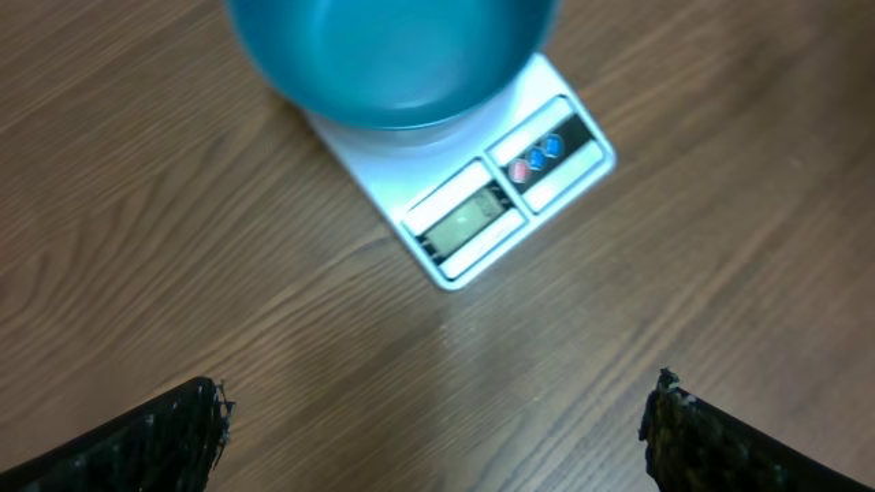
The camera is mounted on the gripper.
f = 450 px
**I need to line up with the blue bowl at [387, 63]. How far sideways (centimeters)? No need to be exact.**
Left: 3 centimeters.

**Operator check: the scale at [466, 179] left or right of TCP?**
Right.

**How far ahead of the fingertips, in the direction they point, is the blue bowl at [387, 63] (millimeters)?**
232 millimeters.

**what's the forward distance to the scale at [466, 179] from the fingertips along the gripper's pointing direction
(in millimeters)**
214 millimeters.

